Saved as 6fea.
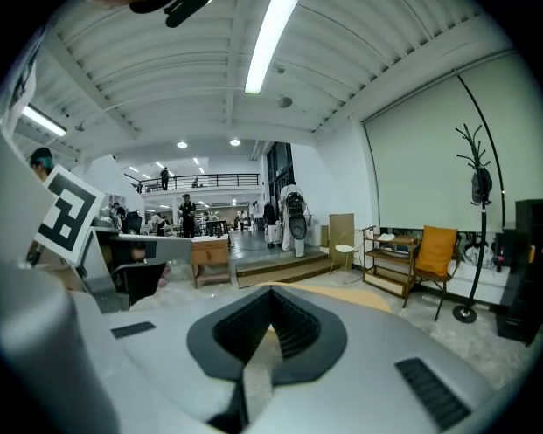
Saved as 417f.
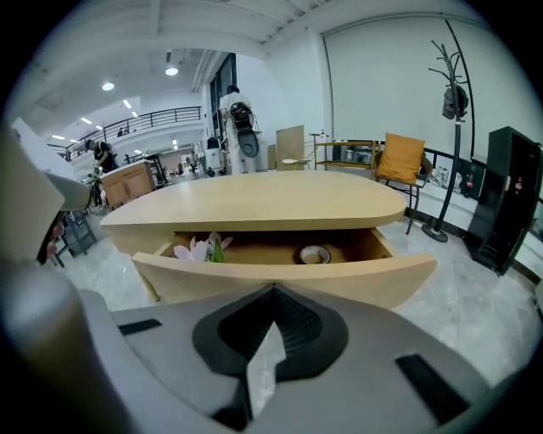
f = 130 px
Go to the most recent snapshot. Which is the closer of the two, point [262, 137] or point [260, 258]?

Point [260, 258]

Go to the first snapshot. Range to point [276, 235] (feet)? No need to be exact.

10 feet

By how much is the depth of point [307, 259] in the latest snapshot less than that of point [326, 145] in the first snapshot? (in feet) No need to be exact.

8 feet

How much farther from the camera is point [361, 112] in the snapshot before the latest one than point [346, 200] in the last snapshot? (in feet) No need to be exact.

5 feet

